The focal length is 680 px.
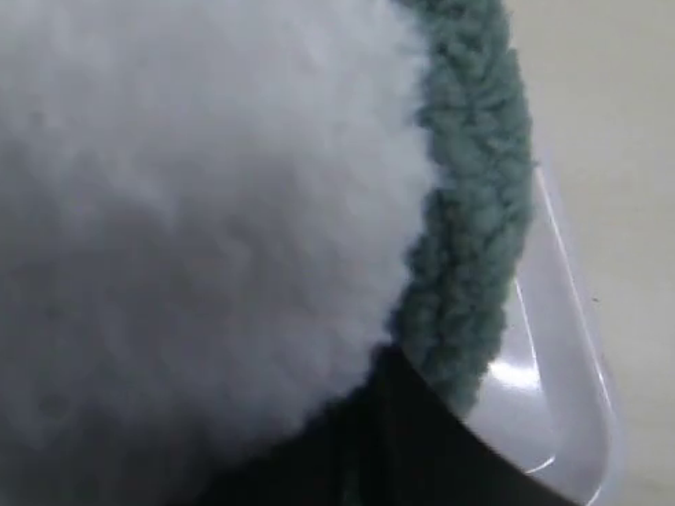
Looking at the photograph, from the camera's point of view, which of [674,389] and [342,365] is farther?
[674,389]

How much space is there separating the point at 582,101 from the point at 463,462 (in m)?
0.208

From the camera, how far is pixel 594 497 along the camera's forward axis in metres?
0.242

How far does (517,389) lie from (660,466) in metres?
0.057

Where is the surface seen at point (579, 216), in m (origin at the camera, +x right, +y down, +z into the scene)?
(0.088, -0.013, 0.248)

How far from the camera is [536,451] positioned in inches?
9.48

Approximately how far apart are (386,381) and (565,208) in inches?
6.75

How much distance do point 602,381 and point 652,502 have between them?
44 millimetres

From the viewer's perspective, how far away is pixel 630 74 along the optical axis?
255mm

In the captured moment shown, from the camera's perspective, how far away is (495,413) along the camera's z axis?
0.240m

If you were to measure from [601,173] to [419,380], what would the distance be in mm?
180

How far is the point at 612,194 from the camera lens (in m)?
0.250

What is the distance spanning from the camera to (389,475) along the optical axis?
0.253ft

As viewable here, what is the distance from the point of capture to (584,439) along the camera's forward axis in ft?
0.796

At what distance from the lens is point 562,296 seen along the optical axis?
0.245 metres

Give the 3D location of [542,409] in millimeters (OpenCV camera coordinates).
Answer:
(72, 54, 242)

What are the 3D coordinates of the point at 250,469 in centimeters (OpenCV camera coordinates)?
(-1.0, 2.4, 7.6)

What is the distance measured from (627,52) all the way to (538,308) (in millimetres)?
102

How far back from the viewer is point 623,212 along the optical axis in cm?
25.0
